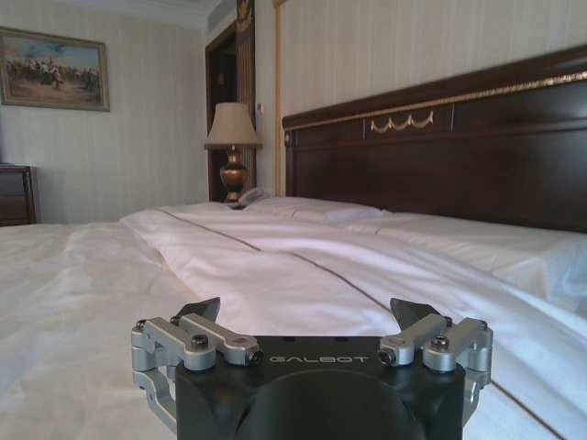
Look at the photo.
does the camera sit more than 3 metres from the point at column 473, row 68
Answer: no
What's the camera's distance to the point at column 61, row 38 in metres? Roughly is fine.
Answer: 3.1 metres
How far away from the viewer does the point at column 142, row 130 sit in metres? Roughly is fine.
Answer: 3.5 metres
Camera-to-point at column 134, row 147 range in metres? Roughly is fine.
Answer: 3.5 metres
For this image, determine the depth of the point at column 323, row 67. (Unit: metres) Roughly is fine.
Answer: 2.1 metres
